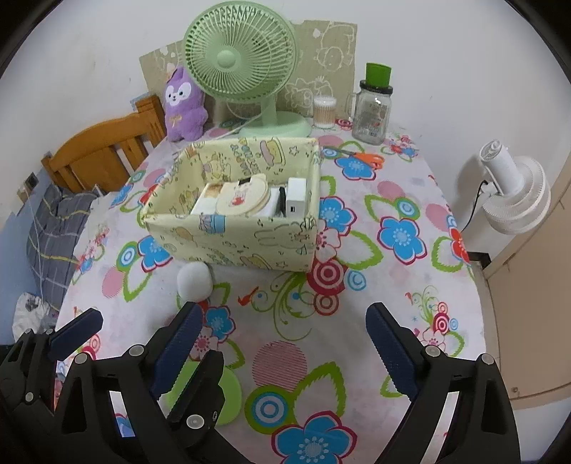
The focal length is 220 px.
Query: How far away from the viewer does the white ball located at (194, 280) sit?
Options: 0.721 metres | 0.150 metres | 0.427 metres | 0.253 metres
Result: 0.253 metres
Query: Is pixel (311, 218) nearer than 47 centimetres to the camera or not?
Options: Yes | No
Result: Yes
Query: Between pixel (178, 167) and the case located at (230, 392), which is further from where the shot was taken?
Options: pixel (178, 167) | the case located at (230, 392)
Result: pixel (178, 167)
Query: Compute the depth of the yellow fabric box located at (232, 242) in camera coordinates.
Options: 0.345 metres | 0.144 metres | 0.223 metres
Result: 0.223 metres
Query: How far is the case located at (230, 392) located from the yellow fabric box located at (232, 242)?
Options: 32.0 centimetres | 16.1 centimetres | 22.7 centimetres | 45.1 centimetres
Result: 16.1 centimetres
